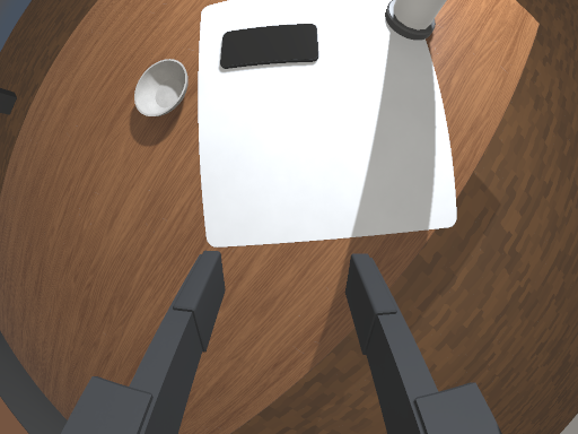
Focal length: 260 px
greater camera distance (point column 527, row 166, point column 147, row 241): Point column 527, row 166
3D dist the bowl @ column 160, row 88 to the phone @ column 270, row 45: 20.1 centimetres
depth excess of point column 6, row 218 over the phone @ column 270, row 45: 10.3 centimetres
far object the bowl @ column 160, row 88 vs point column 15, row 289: Point column 15, row 289
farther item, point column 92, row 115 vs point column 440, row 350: Point column 440, row 350
